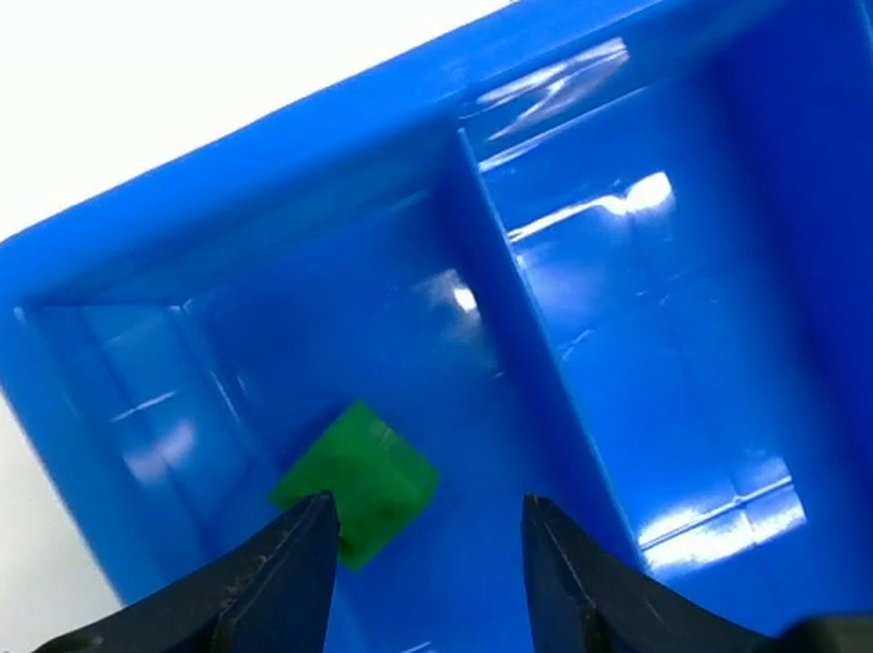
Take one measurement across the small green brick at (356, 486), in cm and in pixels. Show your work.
Physical size ≈ 3.1 cm
Edge pixels: (312, 447), (402, 527)
Size in pixels = √((402 - 312)² + (527 - 447)²) = 120 px
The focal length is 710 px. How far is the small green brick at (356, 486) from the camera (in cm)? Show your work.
Depth = focal length · physical size / size in pixels = 710 · 3.1 / 120 = 18.3 cm
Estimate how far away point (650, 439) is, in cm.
20.8
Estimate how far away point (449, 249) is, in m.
0.196
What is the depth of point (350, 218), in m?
0.185
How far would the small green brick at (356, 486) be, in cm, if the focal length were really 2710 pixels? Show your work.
Depth = focal length · physical size / size in pixels = 2710 · 3.1 / 120 = 70.0 cm
